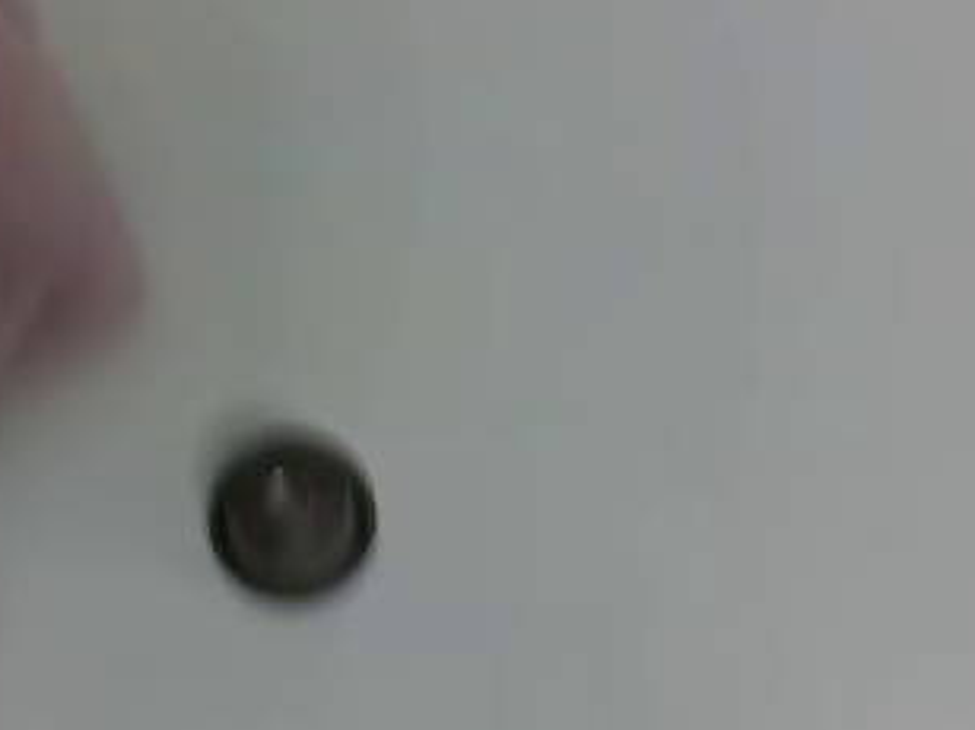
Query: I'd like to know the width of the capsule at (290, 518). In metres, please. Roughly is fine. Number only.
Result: 0.04
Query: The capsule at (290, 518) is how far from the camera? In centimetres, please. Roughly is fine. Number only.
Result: 40
